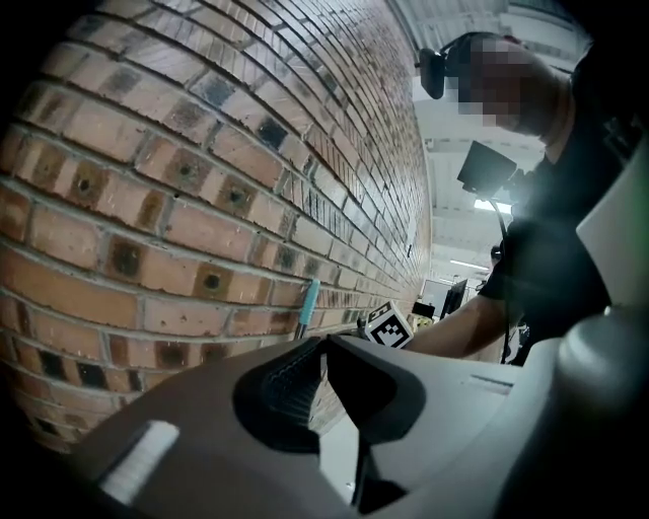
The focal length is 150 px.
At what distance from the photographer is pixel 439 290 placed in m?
3.208

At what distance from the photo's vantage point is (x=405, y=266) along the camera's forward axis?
1.092 m

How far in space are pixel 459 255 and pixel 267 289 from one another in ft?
17.371

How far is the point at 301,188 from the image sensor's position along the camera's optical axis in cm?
26.1

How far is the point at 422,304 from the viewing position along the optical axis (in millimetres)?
2626

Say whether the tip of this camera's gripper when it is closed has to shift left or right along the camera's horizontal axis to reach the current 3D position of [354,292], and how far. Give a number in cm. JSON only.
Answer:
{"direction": "right", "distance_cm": 9.6}

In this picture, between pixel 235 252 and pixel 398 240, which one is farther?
pixel 398 240

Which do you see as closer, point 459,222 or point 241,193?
point 241,193

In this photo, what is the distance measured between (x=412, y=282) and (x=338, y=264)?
5.401ft

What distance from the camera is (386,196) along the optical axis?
0.570 m

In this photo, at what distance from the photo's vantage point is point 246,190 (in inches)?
7.57

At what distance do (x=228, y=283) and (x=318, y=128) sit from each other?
1.091ft

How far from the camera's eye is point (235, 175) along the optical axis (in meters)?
0.175

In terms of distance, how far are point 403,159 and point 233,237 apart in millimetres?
890

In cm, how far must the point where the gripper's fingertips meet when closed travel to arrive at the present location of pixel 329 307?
30.5

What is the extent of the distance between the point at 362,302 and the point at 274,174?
52.6 cm

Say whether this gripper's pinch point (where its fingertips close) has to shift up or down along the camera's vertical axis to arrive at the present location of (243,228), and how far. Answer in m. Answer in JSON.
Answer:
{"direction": "up", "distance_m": 0.098}

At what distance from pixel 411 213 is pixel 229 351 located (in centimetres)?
117.7

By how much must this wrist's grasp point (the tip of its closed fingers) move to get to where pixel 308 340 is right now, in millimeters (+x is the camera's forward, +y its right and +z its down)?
(-10, -18, 3)

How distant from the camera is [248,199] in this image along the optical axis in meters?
0.197

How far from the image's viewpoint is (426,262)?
2895 mm

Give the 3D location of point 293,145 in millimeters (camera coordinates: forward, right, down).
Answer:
(227, -52, -198)

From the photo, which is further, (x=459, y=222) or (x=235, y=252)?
(x=459, y=222)

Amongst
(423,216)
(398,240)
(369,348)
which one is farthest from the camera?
(423,216)

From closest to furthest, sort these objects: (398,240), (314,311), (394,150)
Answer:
(314,311) → (394,150) → (398,240)

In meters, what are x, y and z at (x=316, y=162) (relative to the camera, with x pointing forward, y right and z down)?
(0.273, -0.013, -0.192)

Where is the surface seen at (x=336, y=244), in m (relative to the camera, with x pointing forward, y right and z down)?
(0.373, 0.031, -0.036)
